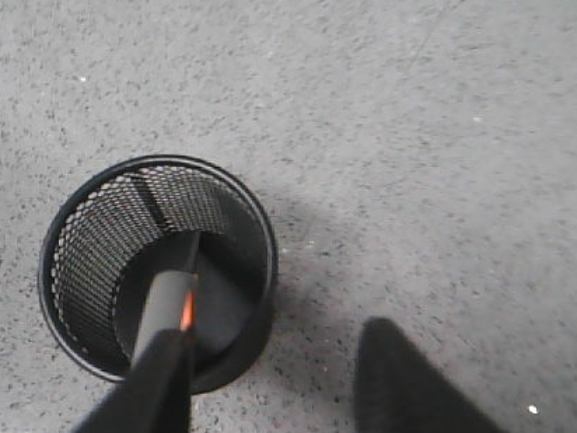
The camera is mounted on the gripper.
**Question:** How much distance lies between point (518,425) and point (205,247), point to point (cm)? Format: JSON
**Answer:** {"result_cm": 17.2}

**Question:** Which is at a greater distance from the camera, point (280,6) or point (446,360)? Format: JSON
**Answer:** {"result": "point (280,6)"}

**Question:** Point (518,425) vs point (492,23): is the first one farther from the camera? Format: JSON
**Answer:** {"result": false}

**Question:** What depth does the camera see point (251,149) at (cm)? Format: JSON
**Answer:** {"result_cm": 37.2}

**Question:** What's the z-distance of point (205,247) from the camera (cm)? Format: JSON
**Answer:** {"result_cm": 34.9}

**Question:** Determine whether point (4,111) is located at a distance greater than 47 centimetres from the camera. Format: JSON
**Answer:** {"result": false}

